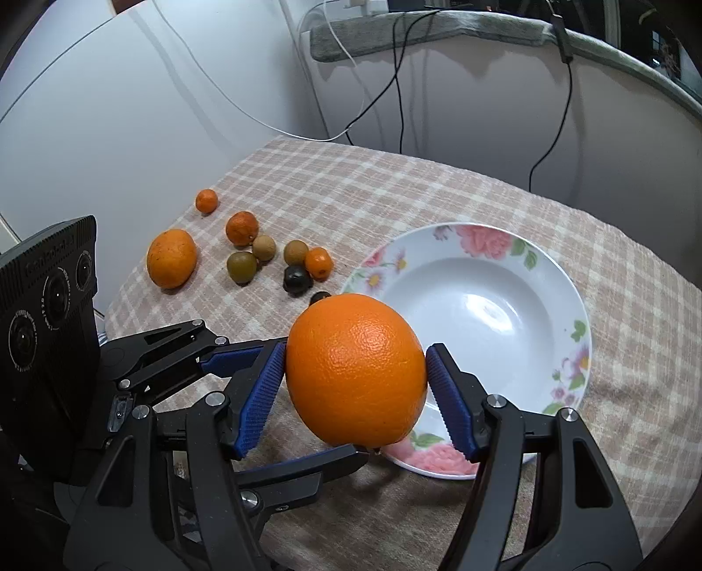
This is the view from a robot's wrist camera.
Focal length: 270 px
### If you had to point to where the larger mandarin at (241,227) isn't, would you point left or right of centre? Return JSON.
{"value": "right"}

### In which direction, right or left, would the greenish fruit at (241,267) travel across the frame if it were taken away from the middle? Return JSON.
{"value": "left"}

### Seen from the camera, in which direction would pushing the tiny mandarin at (206,201) sideways never bring it nearer to the small mandarin at (318,262): right or left? Return JSON.
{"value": "left"}

### Would it be a mistake to describe the small mandarin at (318,262) as being to the right of the tiny mandarin at (206,201) in this photo? Return JSON.
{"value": "no"}

### From the camera's view, which way should the greenish fruit at (241,267) be slid if it is meant to get closer to the orange at (351,387) sideways: left or right? Return JSON.
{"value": "right"}

### With image rows numbered from the top starting at zero, is the row number of the tiny mandarin at (206,201) larger than that of the orange at (351,387)? Return JSON.
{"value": "no"}

